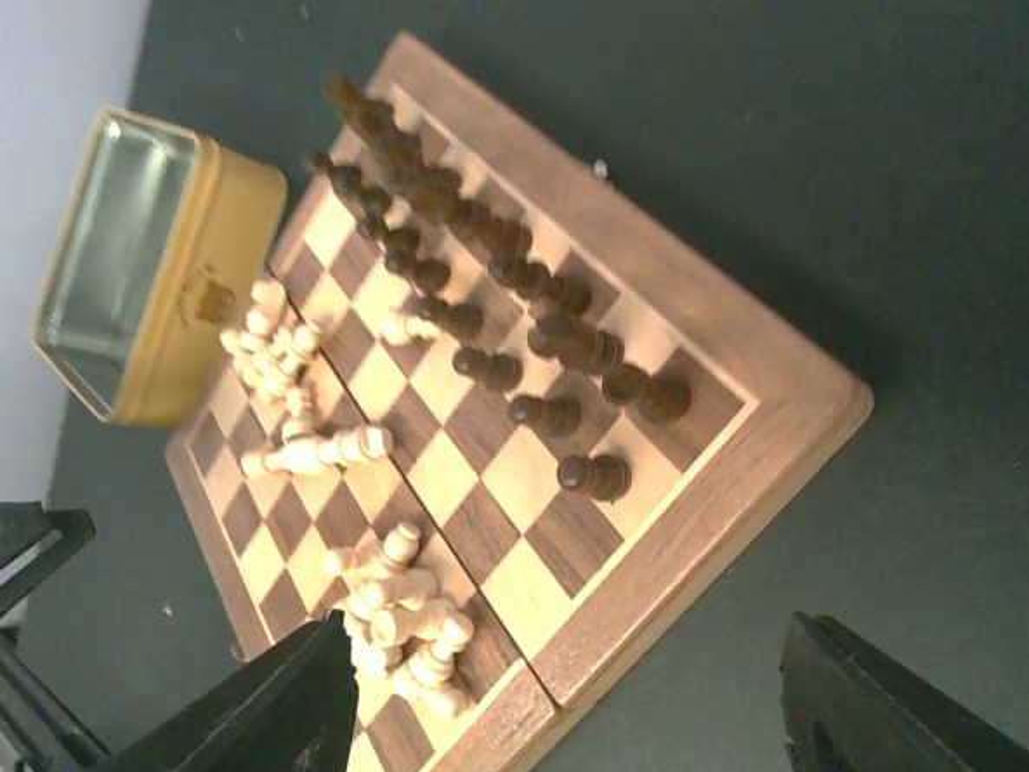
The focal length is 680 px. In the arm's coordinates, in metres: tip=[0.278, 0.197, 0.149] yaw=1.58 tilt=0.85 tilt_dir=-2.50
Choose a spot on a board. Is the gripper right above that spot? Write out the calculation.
Board: at (573, 582)
Going straight down, the gripper lands at: (821, 598)
Offset right in the image ≈ -0.076 m
Offset up in the image ≈ 0.005 m
Image right, in the arm's axes = (cos(yaw), sin(yaw)) = (cos(1.58), sin(1.58)) = (-0.009, 1.000)
Image up, in the arm's axes = (-sin(yaw), cos(yaw)) = (-1.000, -0.009)
Move = offset right × image right + offset up × image up = -0.076 × (-0.009, 1.000) + 0.005 × (-1.000, -0.009) = (-0.004, -0.076) m
New position = tip + move = (0.278, 0.197) + (-0.004, -0.076) = (0.274, 0.121) m
Length of the move = √((-0.004)² + (-0.076)²) = 0.076 m
Lined up (within 0.02 m)? 0.076 ≥ 0.02, so no
